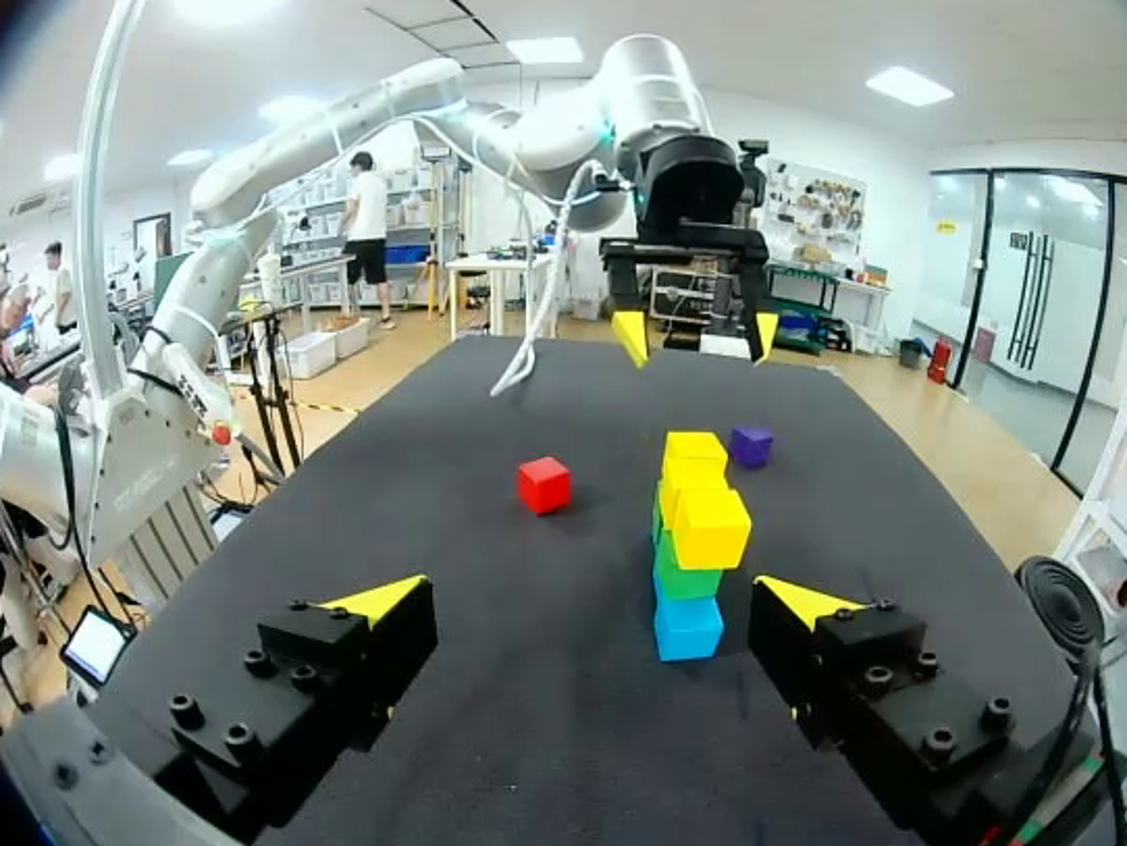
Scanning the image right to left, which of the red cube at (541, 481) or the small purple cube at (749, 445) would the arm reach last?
The red cube.
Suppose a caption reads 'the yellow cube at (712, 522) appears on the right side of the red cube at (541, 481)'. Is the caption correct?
Yes.
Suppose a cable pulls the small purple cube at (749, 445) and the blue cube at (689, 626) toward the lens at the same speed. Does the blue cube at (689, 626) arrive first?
Yes.
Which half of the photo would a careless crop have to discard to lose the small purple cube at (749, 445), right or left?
Right.
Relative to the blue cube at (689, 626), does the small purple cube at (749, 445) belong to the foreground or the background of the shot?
The background.
